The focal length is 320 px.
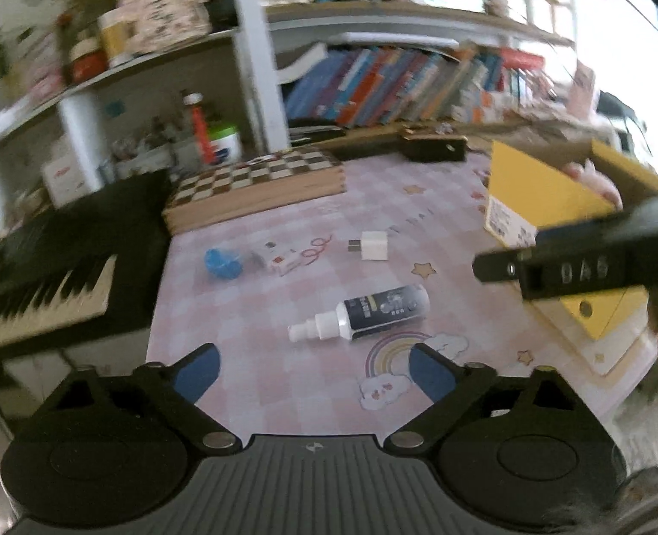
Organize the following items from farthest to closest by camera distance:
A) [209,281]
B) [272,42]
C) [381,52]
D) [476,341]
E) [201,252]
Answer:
[272,42] → [381,52] → [201,252] → [209,281] → [476,341]

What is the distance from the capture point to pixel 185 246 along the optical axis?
426 mm

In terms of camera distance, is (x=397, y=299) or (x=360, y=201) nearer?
(x=397, y=299)

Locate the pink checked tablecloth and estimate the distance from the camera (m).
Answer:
(281,388), 0.237 m

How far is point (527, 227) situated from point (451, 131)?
0.345 metres

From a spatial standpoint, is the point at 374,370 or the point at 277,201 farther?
the point at 277,201

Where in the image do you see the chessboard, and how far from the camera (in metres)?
[257,183], 0.457 metres

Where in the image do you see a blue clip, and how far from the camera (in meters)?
[222, 263], 0.340 meters

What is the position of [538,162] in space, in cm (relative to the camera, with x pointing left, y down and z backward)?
(-20.9, -10.4, -25.6)

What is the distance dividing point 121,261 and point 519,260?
0.447 m

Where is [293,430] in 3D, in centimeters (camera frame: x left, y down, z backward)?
(2.4, 11.6, -20.8)

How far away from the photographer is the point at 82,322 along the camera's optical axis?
1.019 feet

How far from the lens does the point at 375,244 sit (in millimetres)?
339

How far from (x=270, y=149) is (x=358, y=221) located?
0.264 meters

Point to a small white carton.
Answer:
(374,245)

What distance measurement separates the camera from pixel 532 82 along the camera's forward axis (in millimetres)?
673

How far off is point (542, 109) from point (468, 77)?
8.60 inches

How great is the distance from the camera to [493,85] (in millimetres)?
684

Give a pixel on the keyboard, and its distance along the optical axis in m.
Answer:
[46, 302], 0.337 m

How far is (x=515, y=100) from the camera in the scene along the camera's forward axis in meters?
0.695

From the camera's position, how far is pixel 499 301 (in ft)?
0.920

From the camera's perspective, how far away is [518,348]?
235 millimetres
